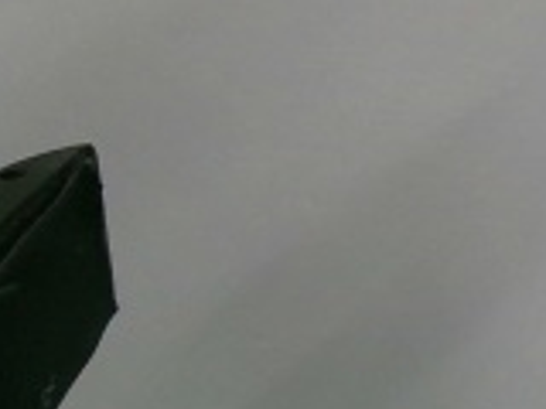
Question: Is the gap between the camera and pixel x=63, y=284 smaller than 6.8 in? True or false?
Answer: True.

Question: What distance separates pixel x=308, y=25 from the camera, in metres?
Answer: That's 0.204 m.

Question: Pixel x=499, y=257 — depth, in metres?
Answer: Estimated at 0.176 m.

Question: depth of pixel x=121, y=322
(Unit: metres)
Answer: I'd say 0.178 m.

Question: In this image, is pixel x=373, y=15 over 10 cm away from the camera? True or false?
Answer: True.

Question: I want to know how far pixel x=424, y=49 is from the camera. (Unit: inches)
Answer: Its depth is about 7.8 in.

